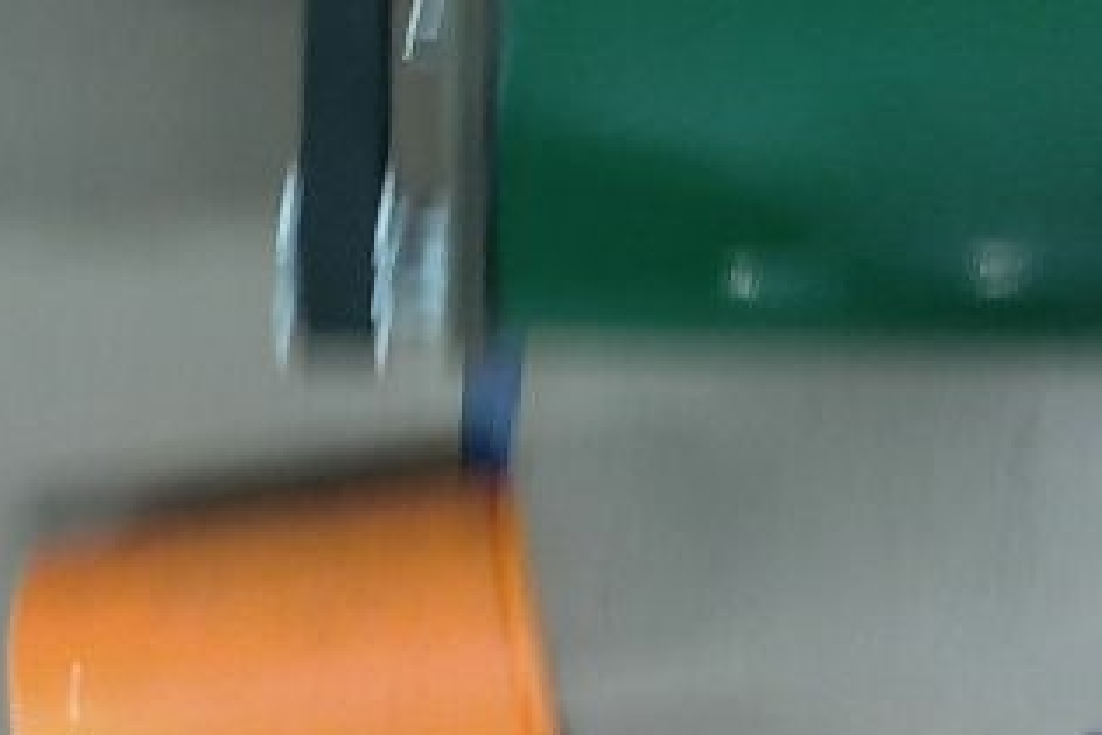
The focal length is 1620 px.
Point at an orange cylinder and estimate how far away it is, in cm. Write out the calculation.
Location: (302, 652)
Endpoints: (11, 695), (534, 619)
Apparent size = sqrt((534 - 11)^2 + (695 - 619)^2) = 528 px
Physical size ≈ 8.2 cm
Depth = focal length * physical size / apparent size = 1620 * 8.2 / 528 = 25.2 cm
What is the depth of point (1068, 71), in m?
0.20
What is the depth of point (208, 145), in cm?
27.7
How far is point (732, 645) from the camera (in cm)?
28.9
